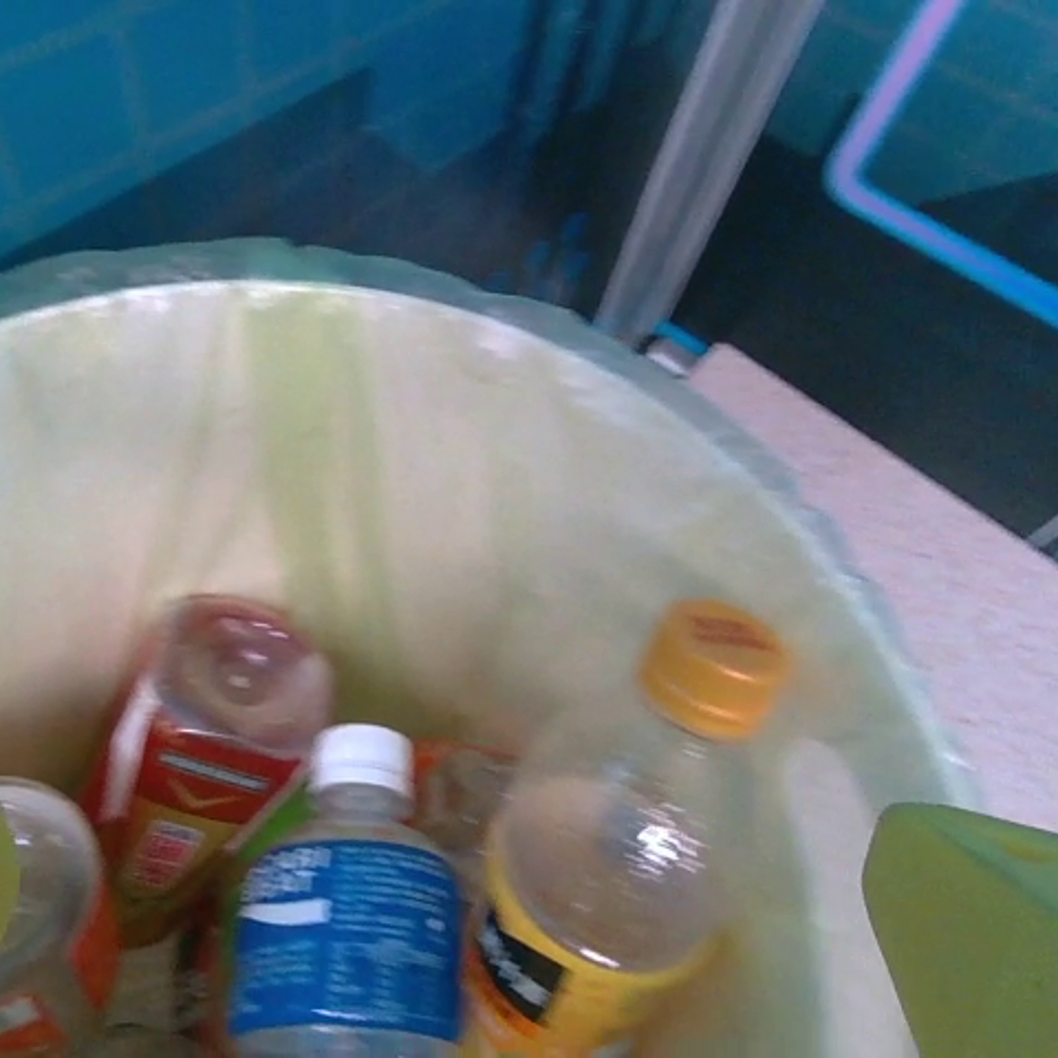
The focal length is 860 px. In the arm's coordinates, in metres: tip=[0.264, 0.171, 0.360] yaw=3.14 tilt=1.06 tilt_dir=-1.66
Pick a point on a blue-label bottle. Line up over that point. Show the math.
Blue-label bottle: at (349, 937)
Where the gripper would land: (354, 979)
Gap right in the image ≈ -0.002 m
Gap up in the image ≈ 0.010 m
Image right, in the arm's axes = (cos(yaw), sin(yaw)) = (cos(3.14), sin(3.14)) = (-1.000, 0.002)
Image up, in the arm's axes = (-sin(yaw), cos(yaw)) = (-0.002, -1.000)
Move = gap right · image right + gap up · image up = -0.002 · (-1.000, 0.002) + 0.010 · (-0.002, -1.000) = (0.002, -0.010) m
Goal = tip + move = (0.264, 0.171) + (0.002, -0.010) = (0.266, 0.161) m
Distance to move = √(0.002² + (-0.010)²) = 0.010 m
Lined up to begin with (within 0.02 m)? 0.010 < 0.02, so yes
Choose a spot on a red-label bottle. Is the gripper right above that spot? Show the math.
Red-label bottle: at (195, 761)
Where the gripper would land: (354, 979)
Gap right in the image ≈ -0.054 m
Gap up in the image ≈ 0.067 m
Image right, in the arm's axes = (cos(yaw), sin(yaw)) = (cos(3.14), sin(3.14)) = (-1.000, 0.002)
Image up, in the arm's axes = (-sin(yaw), cos(yaw)) = (-0.002, -1.000)
Move = gap right · image right + gap up · image up = -0.054 · (-1.000, 0.002) + 0.067 · (-0.002, -1.000) = (0.054, -0.067) m
Goal = tip + move = (0.264, 0.171) + (0.054, -0.067) = (0.318, 0.104) m
Distance to move = √(0.054² + (-0.067)²) = 0.086 m
Lined up (within 0.02 m)? 0.086 ≥ 0.02, so no
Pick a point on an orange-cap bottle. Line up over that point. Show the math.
Orange-cap bottle: at (613, 860)
Where the gripper would land: (354, 979)
Gap right in the image ≈ 0.061 m
Gap up in the image ≈ 0.025 m
Image right, in the arm's axes = (cos(yaw), sin(yaw)) = (cos(3.14), sin(3.14)) = (-1.000, 0.002)
Image up, in the arm's axes = (-sin(yaw), cos(yaw)) = (-0.002, -1.000)
Move = gap right · image right + gap up · image up = 0.061 · (-1.000, 0.002) + 0.025 · (-0.002, -1.000) = (-0.061, -0.025) m
Goal = tip + move = (0.264, 0.171) + (-0.061, -0.025) = (0.203, 0.146) m
Distance to move = √((-0.061)² + (-0.025)²) = 0.066 m
Lined up to begin with (within 0.02 m)? 0.066 ≥ 0.02, so no
